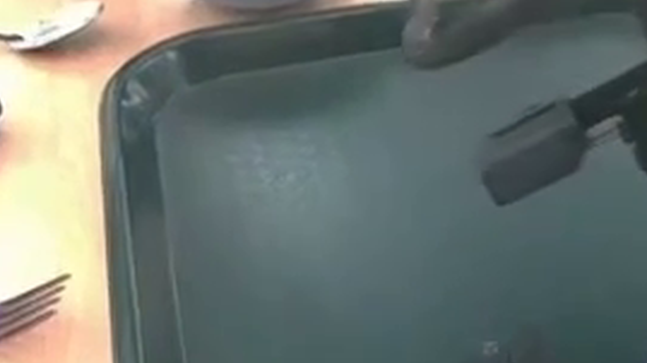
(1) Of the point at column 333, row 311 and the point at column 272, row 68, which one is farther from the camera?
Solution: The point at column 272, row 68
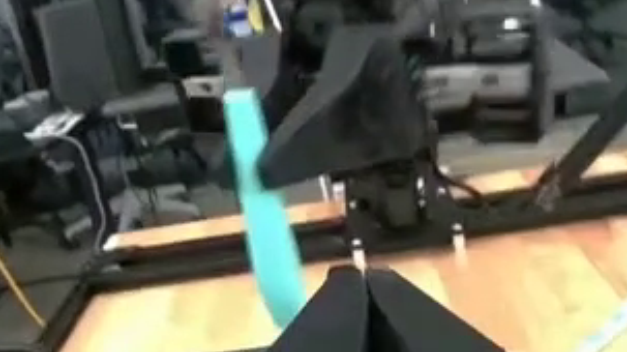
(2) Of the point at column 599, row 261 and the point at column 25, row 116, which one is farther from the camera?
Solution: The point at column 25, row 116
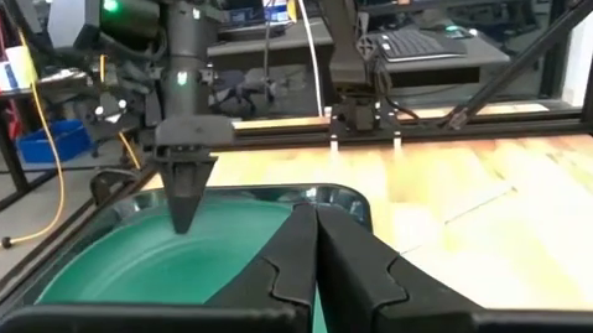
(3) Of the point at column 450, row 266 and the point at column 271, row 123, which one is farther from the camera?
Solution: The point at column 271, row 123
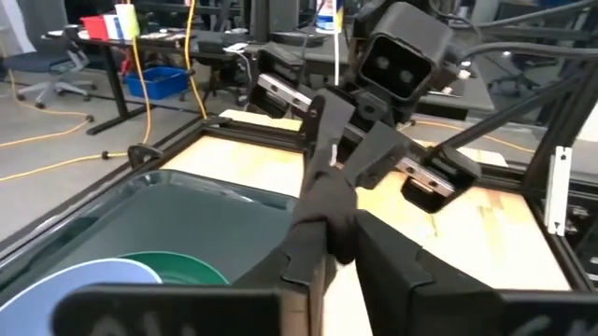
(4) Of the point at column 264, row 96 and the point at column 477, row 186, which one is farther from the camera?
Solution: The point at column 477, row 186
